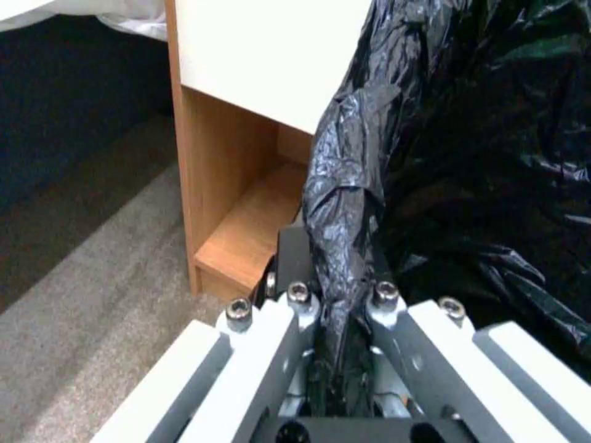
| farther from viewpoint the wooden nightstand located at (246, 61) vs the point at (175, 95) | point at (175, 95) |
| the wooden nightstand located at (246, 61) ↔ the point at (243, 141) distance (cm) | 27.1 |
| the point at (34, 349) depth (cm) | 43.7 |
| the point at (208, 173) vs the point at (141, 172) nearer camera | point at (208, 173) |
